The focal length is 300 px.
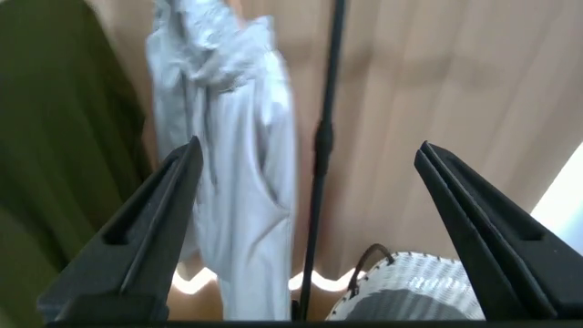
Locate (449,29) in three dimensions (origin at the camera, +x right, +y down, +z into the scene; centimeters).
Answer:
(35.9, -30.8, 65.8)

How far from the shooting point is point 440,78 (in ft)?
2.415

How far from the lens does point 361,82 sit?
72.0cm

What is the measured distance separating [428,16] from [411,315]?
775 mm

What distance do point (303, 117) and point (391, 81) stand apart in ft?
0.766

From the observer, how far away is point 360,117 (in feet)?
2.568

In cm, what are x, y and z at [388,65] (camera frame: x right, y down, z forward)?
(23.3, -24.0, 69.9)

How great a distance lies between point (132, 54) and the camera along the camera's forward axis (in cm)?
62.4

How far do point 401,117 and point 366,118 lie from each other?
0.097 meters

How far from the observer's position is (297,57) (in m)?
0.661

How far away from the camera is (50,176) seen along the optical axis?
478mm

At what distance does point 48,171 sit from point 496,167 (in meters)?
1.144

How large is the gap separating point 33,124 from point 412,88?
2.538ft

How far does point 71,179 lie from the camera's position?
1.718ft

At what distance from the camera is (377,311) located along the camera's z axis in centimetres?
86.2

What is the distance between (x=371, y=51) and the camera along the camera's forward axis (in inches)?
26.53

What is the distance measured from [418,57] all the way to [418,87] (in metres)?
0.078

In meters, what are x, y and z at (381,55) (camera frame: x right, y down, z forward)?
(0.211, -0.258, 0.683)
